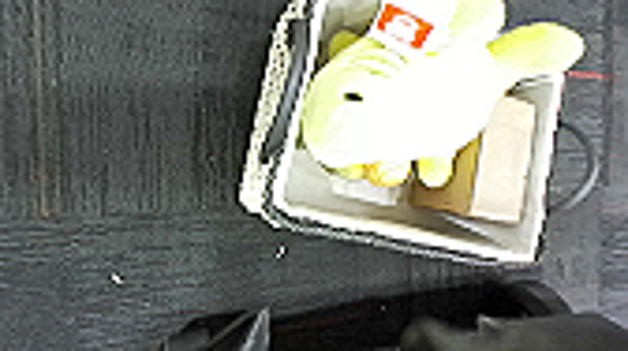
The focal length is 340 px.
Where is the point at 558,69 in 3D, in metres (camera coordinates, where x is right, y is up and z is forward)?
(0.261, 0.121, 0.348)

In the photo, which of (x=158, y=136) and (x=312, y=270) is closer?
(x=158, y=136)

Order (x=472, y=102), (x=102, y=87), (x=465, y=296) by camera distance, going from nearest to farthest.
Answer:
(x=472, y=102) → (x=102, y=87) → (x=465, y=296)

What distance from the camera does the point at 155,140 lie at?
1.470 feet

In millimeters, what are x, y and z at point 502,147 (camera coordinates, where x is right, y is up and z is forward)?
(265, 51, 458)

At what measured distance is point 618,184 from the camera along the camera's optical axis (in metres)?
0.79

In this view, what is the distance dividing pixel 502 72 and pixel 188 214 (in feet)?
1.39

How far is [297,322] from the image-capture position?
1.740ft

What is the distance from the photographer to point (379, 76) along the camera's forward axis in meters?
0.31

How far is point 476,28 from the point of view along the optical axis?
30.0cm

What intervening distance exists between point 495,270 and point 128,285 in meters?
0.66

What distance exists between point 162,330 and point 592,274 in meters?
0.91

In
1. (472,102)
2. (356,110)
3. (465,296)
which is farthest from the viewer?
(465,296)

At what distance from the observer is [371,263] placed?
573mm

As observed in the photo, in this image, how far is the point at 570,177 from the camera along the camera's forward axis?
2.413 feet

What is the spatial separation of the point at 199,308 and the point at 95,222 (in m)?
0.18

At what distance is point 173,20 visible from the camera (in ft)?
1.47

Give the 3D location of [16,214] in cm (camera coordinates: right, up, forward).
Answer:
(-35.0, -3.6, 39.8)

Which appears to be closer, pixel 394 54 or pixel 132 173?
pixel 394 54

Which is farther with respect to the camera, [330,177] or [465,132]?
[330,177]

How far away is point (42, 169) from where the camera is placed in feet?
1.33

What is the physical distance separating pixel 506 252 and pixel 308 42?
365mm

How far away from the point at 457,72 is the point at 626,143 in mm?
766
